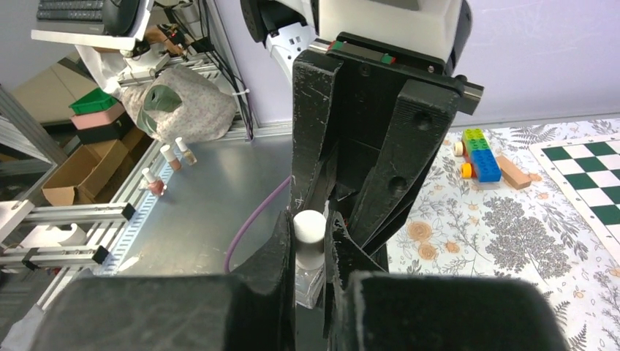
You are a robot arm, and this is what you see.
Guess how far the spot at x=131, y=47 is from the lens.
I'd say 53.3 centimeters.
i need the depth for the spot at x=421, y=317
3.0 centimeters.
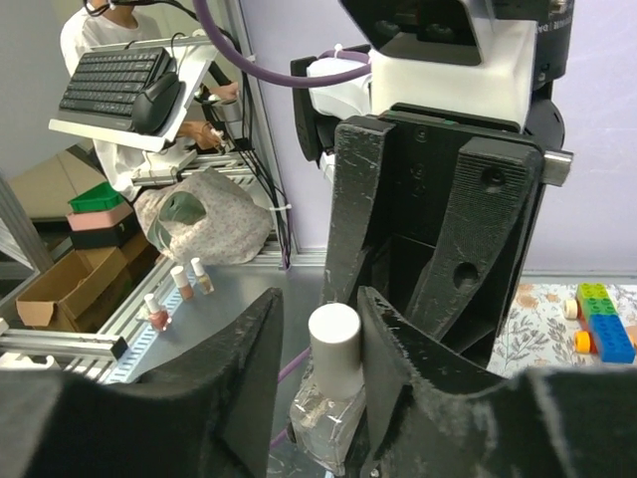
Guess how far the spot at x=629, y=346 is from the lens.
I'd say 49.5 centimeters.
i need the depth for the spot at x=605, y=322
52.9 centimeters.
